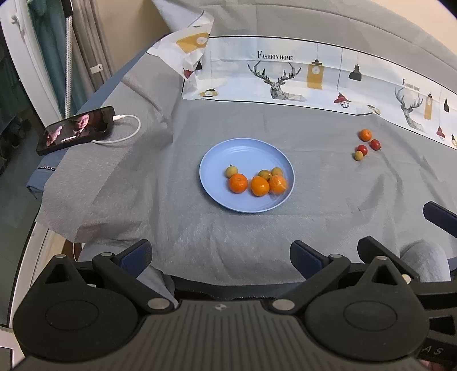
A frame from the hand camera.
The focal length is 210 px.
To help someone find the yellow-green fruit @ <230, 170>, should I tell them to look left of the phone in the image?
no
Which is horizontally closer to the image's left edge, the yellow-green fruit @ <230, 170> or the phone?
the phone
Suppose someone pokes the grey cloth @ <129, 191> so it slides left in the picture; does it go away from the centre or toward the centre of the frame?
away from the centre
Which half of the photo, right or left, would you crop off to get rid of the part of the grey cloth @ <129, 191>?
left
